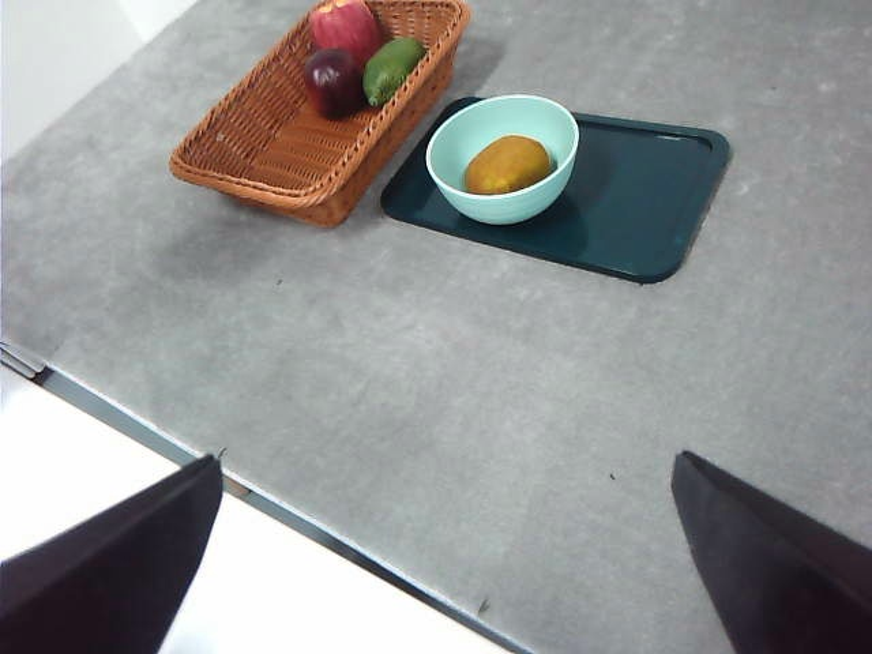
To back the gripper away from the mint-green bowl at (540, 119) along the image's horizontal axis, should it move left or right?
Left.
Are the fingertips left or right of the dark tray at (628, 214) from this viewpoint?
Left.
If we drive the gripper forward 32 in, do the fingertips stop short of the point where they'd be even with the mint-green bowl at (540, 119)? Answer yes or no.
No.
Down or up in the image: which way moves the gripper away from the mint-green bowl at (540, 119)?
Down.
If the gripper moves 8 in forward, will its fingertips overshoot the dark tray at (628, 214)? Answer yes or no.
No.
